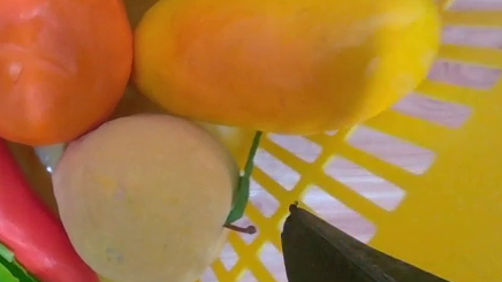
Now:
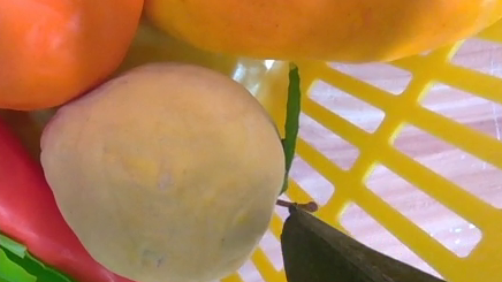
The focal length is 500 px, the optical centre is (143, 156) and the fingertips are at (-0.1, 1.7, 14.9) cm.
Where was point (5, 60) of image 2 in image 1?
[23, 105]
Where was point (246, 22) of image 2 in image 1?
[200, 95]
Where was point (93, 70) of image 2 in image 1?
[89, 118]
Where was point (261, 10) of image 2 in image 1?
[210, 88]
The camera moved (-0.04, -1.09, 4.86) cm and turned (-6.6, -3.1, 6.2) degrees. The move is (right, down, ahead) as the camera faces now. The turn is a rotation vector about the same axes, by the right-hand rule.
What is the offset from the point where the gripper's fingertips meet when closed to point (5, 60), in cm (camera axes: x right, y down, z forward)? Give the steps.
Same point in image 1: (23, 105)
Lens distortion: small
Corrected for the turn = (23, 105) rotated by (6.6, 3.1, -6.2) degrees = (42, 59)
Disparity in x = 42 - 5 = 37 px
Pixels from centre = 42 - 143 = -101 px
Depth = (focal length × move right - pixels from centre × move ahead) / disparity = (500 × (-0.04) - (-101) × 4.86) / 37 = (-20 - (-490.86)) / 37 = 470.86 / 37 = 12.7 cm
Right of the camera = (x - centre x) × depth / focal length = (5 - 143) × 12.7 / 500 = -3.5 cm
Down from the camera = (y - centre y) × depth / focal length = (60 - 156) × 12.7 / 500 = -2.4 cm
From the fingertips = (right, down, depth) - fingertips = (-3.5, -2.4, 12.7) - (-0.1, 1.7, 14.9) = (-3.4, -4.1, -2.2) cm
Between the fingers? no
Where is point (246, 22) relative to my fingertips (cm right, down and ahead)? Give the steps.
Same point in image 1: (200, 95)
Lens distortion: small
Corrected for the turn = (200, 95) rotated by (6.6, 3.1, -6.2) degrees = (219, 27)
Disparity in x = 219 - 246 = -27 px
Pixels from centre = 219 - 143 = 76 px
Depth = (focal length × move right - pixels from centre × move ahead) / disparity = (500 × (-0.04) - 76 × 4.86) / (-27) = (-20 - 369.36) / (-27) = -389.36 / (-27) = 14.4 cm
Right of the camera = (x - centre x) × depth / focal length = (246 - 143) × 14.4 / 500 = 3.0 cm
Down from the camera = (y - centre y) × depth / focal length = (22 - 156) × 14.4 / 500 = -3.9 cm
From the fingertips = (right, down, depth) - fingertips = (3.0, -3.9, 14.4) - (-0.1, 1.7, 14.9) = (3.1, -5.6, -0.5) cm
Between the fingers? no
